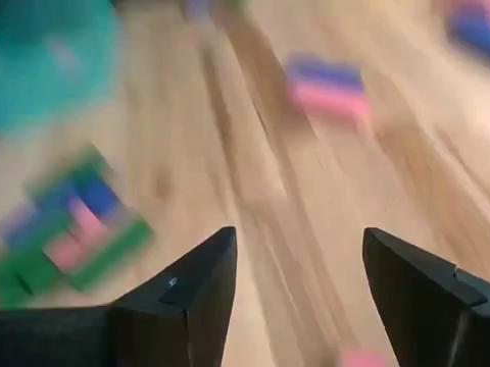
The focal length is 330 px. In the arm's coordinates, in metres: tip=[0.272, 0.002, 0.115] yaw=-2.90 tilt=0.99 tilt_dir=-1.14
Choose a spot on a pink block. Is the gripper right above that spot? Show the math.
Pink block: pixel (344, 103)
Spot straight below the gripper: (348, 322)
Offset right in the image: about 0.018 m
Offset up in the image: about 0.182 m
Image right, in the arm's axes = (cos(yaw), sin(yaw)) = (cos(-2.90), sin(-2.90)) = (-0.971, -0.239)
Image up, in the arm's axes = (-sin(yaw), cos(yaw)) = (0.239, -0.971)
Move = offset right * image right + offset up * image up = 0.018 * (-0.971, -0.239) + 0.182 * (0.239, -0.971) = (0.026, -0.181) m
New position = tip + move = (0.272, 0.002) + (0.026, -0.181) = (0.298, -0.179) m
Distance to move = sqrt(0.026^2 + (-0.181)^2) = 0.183 m
Lined up (within 0.02 m)? 0.183 >= 0.02, so no
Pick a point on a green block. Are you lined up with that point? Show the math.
Green block: pixel (129, 241)
Spot straight below the gripper: (348, 322)
Offset right in the image: about -0.183 m
Offset up in the image: about 0.077 m
Image right, in the arm's axes = (cos(yaw), sin(yaw)) = (cos(-2.90), sin(-2.90)) = (-0.971, -0.239)
Image up, in the arm's axes = (-sin(yaw), cos(yaw)) = (0.239, -0.971)
Move = offset right * image right + offset up * image up = -0.183 * (-0.971, -0.239) + 0.077 * (0.239, -0.971) = (0.196, -0.031) m
New position = tip + move = (0.272, 0.002) + (0.196, -0.031) = (0.468, -0.029) m
Distance to move = sqrt(0.196^2 + (-0.031)^2) = 0.198 m
Lined up (within 0.02 m)? 0.198 >= 0.02, so no
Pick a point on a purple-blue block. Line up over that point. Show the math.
Purple-blue block: pixel (97, 194)
Spot straight below the gripper: (348, 322)
Offset right in the image: about -0.219 m
Offset up in the image: about 0.122 m
Image right, in the arm's axes = (cos(yaw), sin(yaw)) = (cos(-2.90), sin(-2.90)) = (-0.971, -0.239)
Image up, in the arm's axes = (-sin(yaw), cos(yaw)) = (0.239, -0.971)
Move = offset right * image right + offset up * image up = -0.219 * (-0.971, -0.239) + 0.122 * (0.239, -0.971) = (0.242, -0.066) m
New position = tip + move = (0.272, 0.002) + (0.242, -0.066) = (0.514, -0.064) m
Distance to move = sqrt(0.242^2 + (-0.066)^2) = 0.251 m
Lined up before moving (within 0.02 m)? 0.251 >= 0.02, so no
